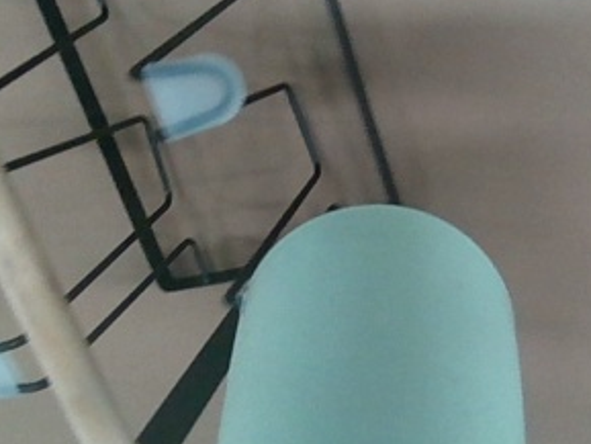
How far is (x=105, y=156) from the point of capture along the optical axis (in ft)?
1.303

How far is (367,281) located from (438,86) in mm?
198

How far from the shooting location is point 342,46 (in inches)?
13.91

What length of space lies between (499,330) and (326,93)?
0.695ft

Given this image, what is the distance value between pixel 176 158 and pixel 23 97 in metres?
0.079

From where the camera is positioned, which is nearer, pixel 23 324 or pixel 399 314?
pixel 399 314

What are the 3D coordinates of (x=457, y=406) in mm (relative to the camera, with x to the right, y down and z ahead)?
(30, 34, 142)

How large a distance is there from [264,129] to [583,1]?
155 millimetres

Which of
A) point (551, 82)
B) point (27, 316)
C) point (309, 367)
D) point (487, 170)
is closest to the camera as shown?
point (309, 367)

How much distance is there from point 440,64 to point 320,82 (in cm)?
5.6

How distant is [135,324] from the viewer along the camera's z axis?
0.445m

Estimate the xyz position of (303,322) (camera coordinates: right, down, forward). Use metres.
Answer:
(0.002, 0.021, 0.167)

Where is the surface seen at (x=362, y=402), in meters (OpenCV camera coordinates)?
(0.012, 0.032, 0.141)

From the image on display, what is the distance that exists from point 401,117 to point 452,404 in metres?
0.234

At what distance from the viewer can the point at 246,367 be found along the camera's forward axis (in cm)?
16.8

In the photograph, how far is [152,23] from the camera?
0.374 metres

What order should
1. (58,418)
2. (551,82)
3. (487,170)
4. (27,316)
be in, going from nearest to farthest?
(27,316) < (551,82) < (487,170) < (58,418)

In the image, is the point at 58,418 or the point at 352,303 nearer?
the point at 352,303

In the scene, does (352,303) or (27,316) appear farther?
(27,316)

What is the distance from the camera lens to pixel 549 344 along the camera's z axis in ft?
1.262

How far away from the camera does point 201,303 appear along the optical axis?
0.428 meters

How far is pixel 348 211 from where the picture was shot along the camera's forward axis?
0.199m

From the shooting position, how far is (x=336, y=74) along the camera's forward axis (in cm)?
36.0
